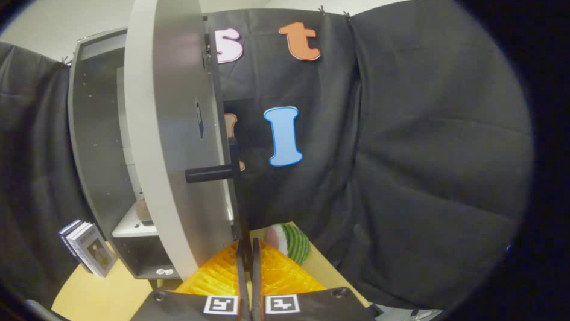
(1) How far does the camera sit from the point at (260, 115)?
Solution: 92.1 centimeters.
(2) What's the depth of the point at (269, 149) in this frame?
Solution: 97.0 centimeters.
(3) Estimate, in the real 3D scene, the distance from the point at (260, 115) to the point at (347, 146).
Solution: 50.5 centimeters.
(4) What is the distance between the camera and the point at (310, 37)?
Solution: 85.9 centimeters.
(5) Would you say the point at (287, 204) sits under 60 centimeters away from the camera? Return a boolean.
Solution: False
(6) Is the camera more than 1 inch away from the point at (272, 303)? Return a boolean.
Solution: True
